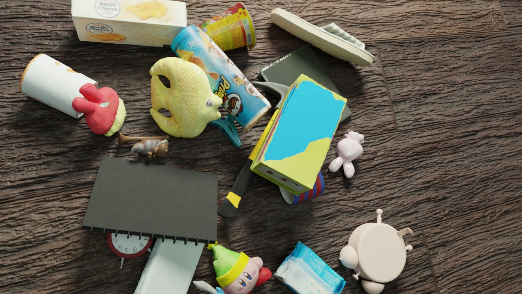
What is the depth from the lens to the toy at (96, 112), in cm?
69.8
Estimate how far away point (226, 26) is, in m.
0.771
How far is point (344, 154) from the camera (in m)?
0.868
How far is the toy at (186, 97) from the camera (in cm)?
73.9
